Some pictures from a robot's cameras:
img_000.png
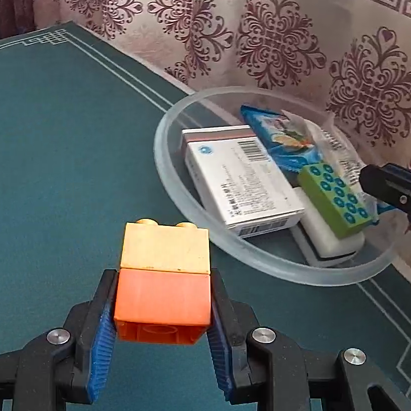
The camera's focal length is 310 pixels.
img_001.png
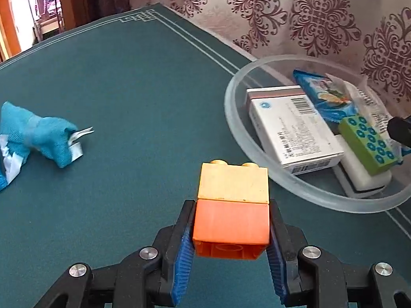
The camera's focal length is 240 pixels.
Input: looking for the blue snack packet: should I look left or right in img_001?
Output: right
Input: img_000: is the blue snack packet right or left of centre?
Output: right
